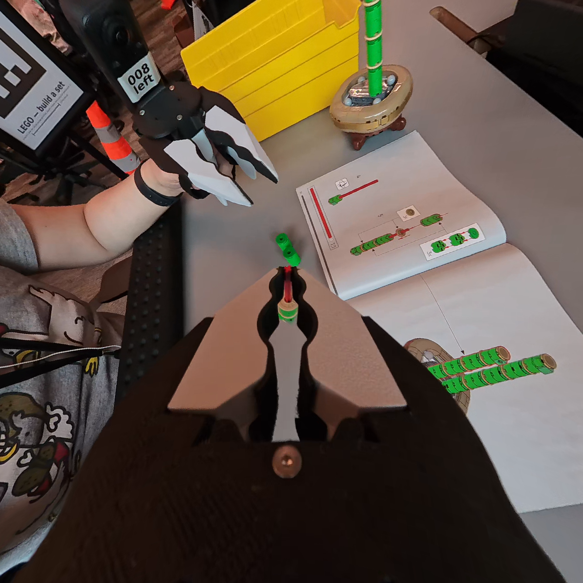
In three-dimensional space, how far apart are the yellow bin at [277, 63] and the green bamboo stalk at [372, 94]?
142 mm
In three-dimensional space, how far apart are the black perforated mat at [151, 284] and the cylinders at [288, 249]?
218 mm
In three-dimensional space, how far apart are the point at [190, 192] and the point at [371, 149]?
253 mm
In three-dimensional space, how far apart are the point at [318, 162] and the point at [114, 350]?
428 mm
In three-dimensional space, how far apart are the point at [48, 359] and the point at [130, 132]?
2887 mm
